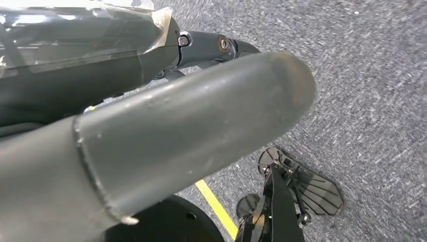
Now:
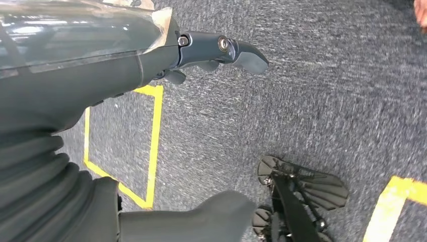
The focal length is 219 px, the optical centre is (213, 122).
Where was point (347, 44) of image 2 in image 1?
out of view
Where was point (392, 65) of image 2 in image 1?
out of view
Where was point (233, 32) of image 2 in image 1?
out of view
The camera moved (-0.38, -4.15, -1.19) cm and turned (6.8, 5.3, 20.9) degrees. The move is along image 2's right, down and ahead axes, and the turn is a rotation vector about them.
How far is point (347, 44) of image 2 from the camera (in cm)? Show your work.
Match in image 1: out of view, so can't triangulate
Depth by eye ≈ 24.7 cm
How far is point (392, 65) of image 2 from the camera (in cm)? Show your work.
Match in image 1: out of view, so can't triangulate
Depth by eye ≈ 23.0 cm
